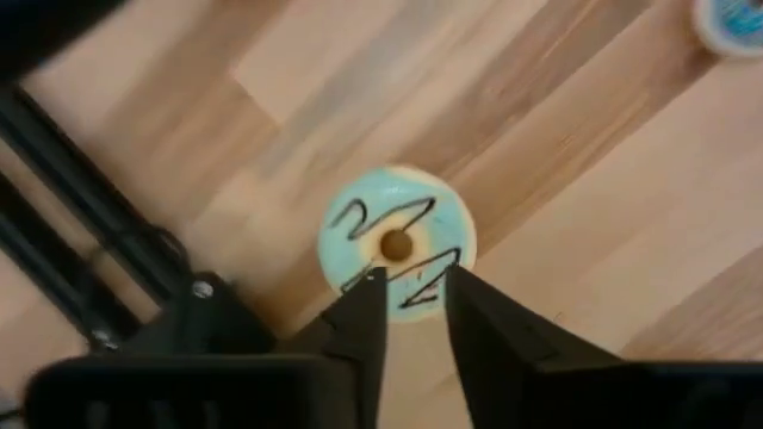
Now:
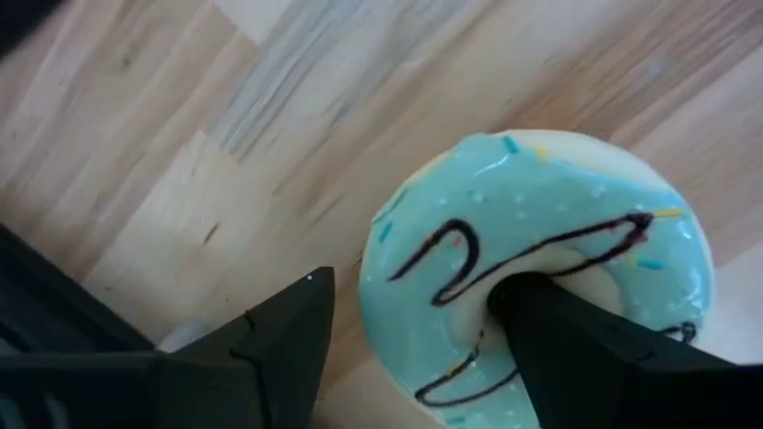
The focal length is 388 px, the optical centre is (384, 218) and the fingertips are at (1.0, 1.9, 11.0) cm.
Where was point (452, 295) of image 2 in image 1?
[356, 235]
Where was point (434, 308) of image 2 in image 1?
[348, 241]
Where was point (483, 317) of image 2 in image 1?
[377, 250]
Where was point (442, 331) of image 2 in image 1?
[353, 254]
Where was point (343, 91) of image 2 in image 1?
[319, 147]
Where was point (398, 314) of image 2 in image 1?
[333, 243]
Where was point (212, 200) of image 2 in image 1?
[250, 201]
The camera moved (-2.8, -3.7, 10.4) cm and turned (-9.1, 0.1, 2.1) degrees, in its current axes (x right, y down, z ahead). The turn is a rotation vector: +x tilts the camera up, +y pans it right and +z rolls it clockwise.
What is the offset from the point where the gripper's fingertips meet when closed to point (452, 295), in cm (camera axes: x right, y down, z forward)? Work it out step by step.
Match in image 1: (356, 235)
Lens distortion: small
Without the rotation = (356, 235) rotated by (9.1, -0.1, -2.1) degrees = (355, 174)
Disparity in y = 174 - 295 = -121 px
Pixels from centre = 174 - 218 = -44 px
Depth = (focal length · move down - pixels from centre · move ahead) / disparity = (388 · (-3.7) - (-44) · 10.4) / (-121) = (-1435.6 - (-457.6)) / (-121) = -978 / (-121) = 8.1 cm
Right of the camera = (x - centre x) · depth / focal length = (452 - 384) · 8.1 / 388 = 1.4 cm
Down from the camera = (y - centre y) · depth / focal length = (295 - 218) · 8.1 / 388 = 1.6 cm
From the fingertips = (right, down, depth) - fingertips = (1.4, 1.6, 8.1) - (1.0, 1.9, 11.0) = (0.4, -0.3, -2.9) cm
Between the fingers? maybe
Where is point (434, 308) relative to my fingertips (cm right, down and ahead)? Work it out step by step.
Match in image 1: (348, 241)
Lens distortion: small
Without the rotation = (348, 241) rotated by (9.1, -0.1, -2.1) degrees = (347, 181)
Disparity in y = 181 - 308 = -127 px
Pixels from centre = 181 - 218 = -37 px
Depth = (focal length · move down - pixels from centre · move ahead) / disparity = (388 · (-3.7) - (-37) · 10.4) / (-127) = (-1435.6 - (-384.8)) / (-127) = -1050.8 / (-127) = 8.3 cm
Right of the camera = (x - centre x) · depth / focal length = (434 - 384) · 8.3 / 388 = 1.1 cm
Down from the camera = (y - centre y) · depth / focal length = (308 - 218) · 8.3 / 388 = 1.9 cm
From the fingertips = (right, down, depth) - fingertips = (1.1, 1.9, 8.3) - (1.0, 1.9, 11.0) = (0.1, 0.0, -2.7) cm
Between the fingers? yes
